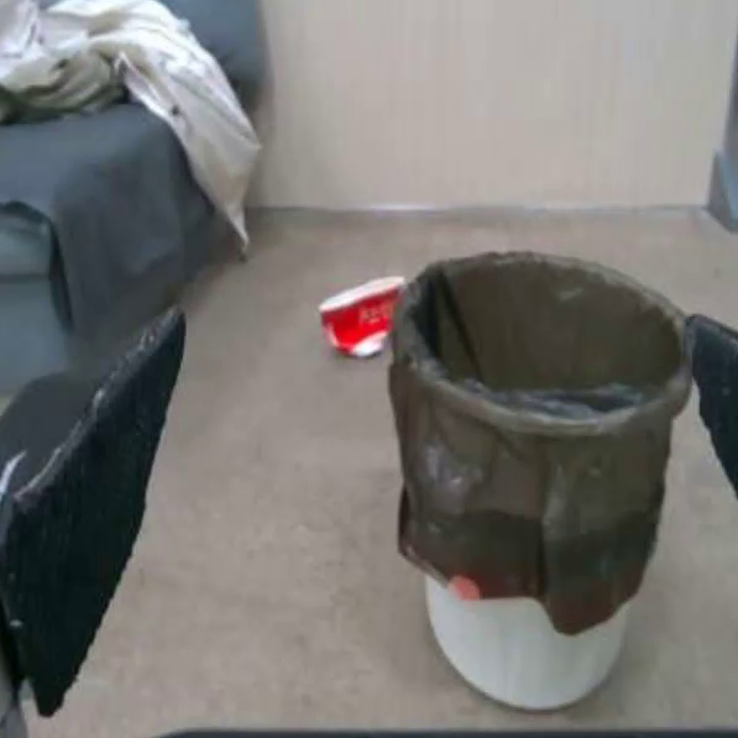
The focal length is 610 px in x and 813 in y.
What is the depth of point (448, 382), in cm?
44.2
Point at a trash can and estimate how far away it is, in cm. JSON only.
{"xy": [540, 373], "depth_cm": 63.9}
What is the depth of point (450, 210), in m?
1.53
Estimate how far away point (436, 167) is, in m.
1.52
